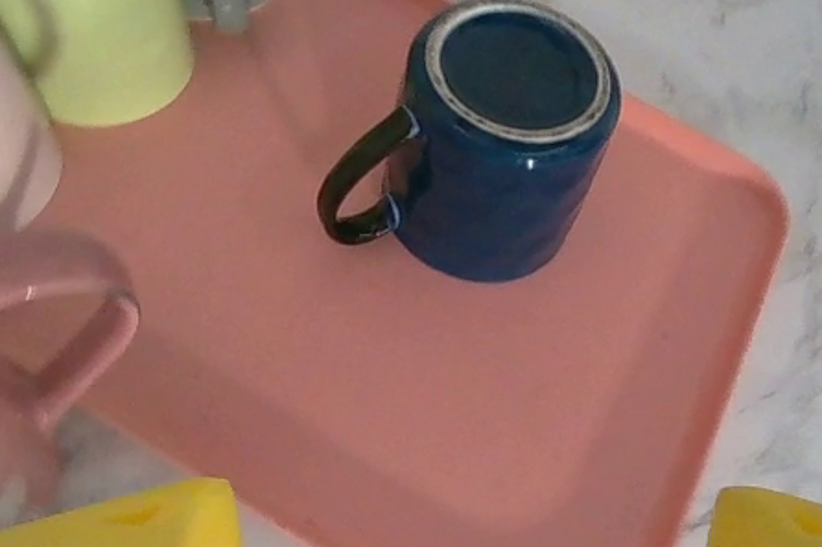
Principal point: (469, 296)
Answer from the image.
Q1. What is the position of the dark blue ceramic mug relative to the gripper's fingertip point, as x, y, z in centimeters with camera axes x right, y up, z backward?
A1. [0.9, 8.0, -15.7]

